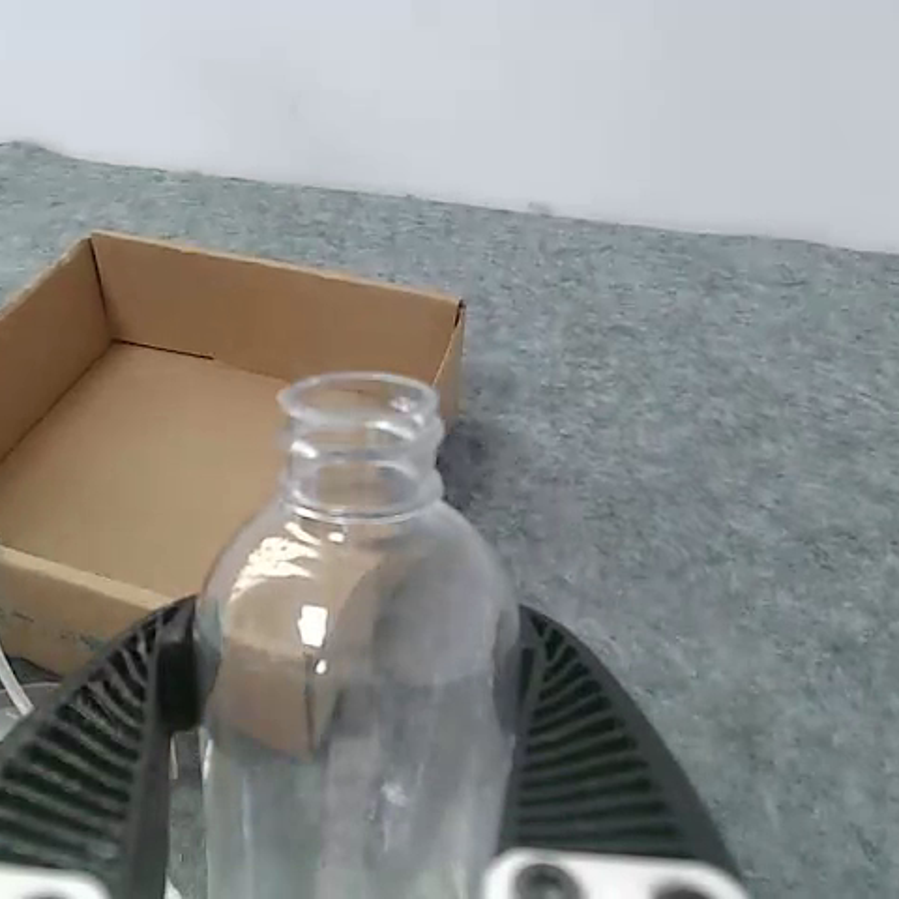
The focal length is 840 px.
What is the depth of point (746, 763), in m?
0.227
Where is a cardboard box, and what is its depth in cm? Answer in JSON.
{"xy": [102, 429], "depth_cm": 32.3}
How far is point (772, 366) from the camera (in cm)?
34.7
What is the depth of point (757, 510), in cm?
29.1
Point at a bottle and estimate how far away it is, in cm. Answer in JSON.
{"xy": [360, 613], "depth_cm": 10.7}
